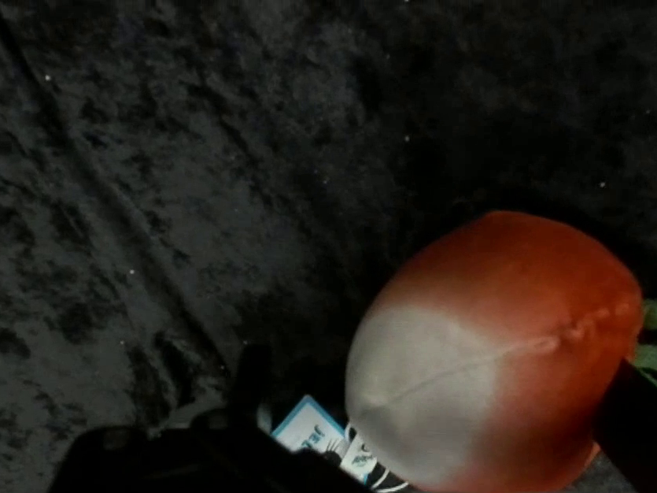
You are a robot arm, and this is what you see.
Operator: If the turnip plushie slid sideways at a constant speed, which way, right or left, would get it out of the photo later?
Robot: left
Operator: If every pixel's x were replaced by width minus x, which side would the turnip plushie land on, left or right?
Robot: left
